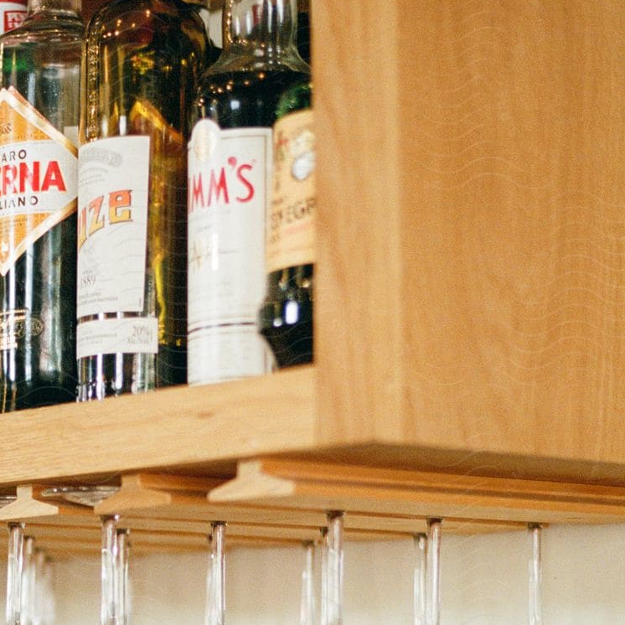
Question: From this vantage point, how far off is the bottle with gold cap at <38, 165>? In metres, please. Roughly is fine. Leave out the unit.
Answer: 1.4

